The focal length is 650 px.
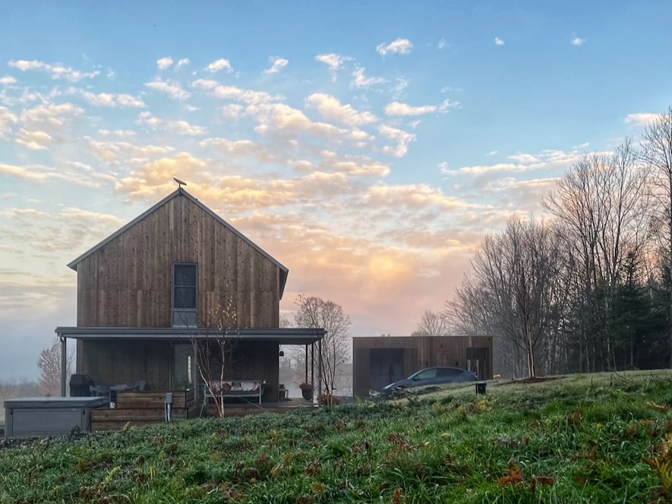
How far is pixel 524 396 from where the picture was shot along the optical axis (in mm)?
10760

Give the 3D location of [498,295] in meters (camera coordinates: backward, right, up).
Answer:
(-45.48, 11.46, -3.08)

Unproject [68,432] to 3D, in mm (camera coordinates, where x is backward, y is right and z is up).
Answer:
(-14997, -6157, -4155)

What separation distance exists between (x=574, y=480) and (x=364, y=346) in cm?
2845

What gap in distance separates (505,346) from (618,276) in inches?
538

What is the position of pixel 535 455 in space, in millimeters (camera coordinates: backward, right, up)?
(-4837, 1500, -1527)

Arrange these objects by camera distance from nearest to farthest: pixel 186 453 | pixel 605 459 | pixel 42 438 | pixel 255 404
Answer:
pixel 605 459
pixel 186 453
pixel 42 438
pixel 255 404

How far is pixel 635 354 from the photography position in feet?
104

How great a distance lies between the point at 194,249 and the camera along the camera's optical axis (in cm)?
2343

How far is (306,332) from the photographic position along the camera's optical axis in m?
20.5

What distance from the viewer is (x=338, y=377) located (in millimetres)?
60358

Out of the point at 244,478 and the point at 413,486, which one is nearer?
the point at 413,486

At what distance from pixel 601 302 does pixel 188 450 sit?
33.3 m

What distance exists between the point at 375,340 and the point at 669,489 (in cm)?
2867

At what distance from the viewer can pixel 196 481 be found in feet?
19.2

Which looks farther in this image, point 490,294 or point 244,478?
point 490,294

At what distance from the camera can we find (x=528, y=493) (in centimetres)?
377

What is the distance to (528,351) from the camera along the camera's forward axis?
19406mm

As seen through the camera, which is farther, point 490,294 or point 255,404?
point 490,294

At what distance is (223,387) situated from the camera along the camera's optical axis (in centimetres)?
1956

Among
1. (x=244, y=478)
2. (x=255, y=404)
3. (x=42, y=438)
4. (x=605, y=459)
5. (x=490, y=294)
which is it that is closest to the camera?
(x=605, y=459)

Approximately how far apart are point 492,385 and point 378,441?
37.3ft

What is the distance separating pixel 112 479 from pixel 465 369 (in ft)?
77.1
